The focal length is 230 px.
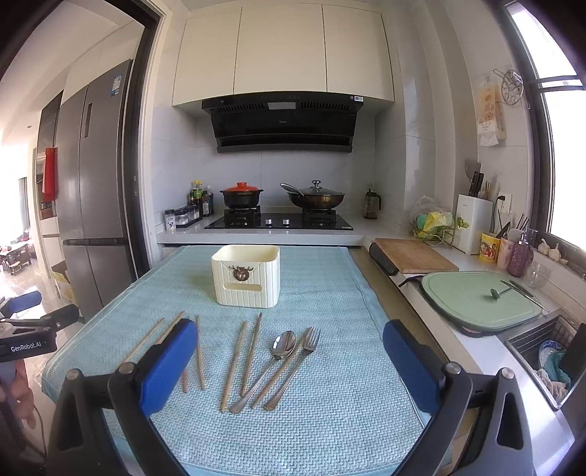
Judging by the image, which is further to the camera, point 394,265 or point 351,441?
point 394,265

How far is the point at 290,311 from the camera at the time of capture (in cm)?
53.0

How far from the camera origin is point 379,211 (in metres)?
1.321

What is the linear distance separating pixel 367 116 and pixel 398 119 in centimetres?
42.8

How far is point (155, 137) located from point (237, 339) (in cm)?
104.8

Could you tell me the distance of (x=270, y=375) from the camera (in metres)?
0.341

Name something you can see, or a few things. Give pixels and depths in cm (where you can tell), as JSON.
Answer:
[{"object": "lidded wok", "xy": [315, 197], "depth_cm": 109.2}, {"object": "wooden cutting board", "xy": [414, 255], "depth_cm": 66.1}, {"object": "black extractor hood", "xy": [284, 122], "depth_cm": 116.7}, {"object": "gas hob", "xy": [279, 220]}, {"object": "orange lid", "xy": [241, 187], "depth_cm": 118.9}, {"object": "knife block", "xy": [472, 227], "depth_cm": 69.1}]

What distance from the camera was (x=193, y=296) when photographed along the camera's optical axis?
0.580 metres

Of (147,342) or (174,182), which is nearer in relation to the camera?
(147,342)

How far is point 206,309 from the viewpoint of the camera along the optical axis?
0.524m

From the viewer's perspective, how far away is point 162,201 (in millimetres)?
1038

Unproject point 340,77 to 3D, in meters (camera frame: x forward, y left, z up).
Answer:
(0.889, -0.265, 0.921)

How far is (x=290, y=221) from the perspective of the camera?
1.203 m

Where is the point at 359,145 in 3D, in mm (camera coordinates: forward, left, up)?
(1344, -475, 732)

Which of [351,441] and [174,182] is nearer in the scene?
[351,441]

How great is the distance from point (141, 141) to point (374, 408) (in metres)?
1.228

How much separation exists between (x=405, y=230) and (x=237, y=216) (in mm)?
890

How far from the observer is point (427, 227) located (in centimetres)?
84.0
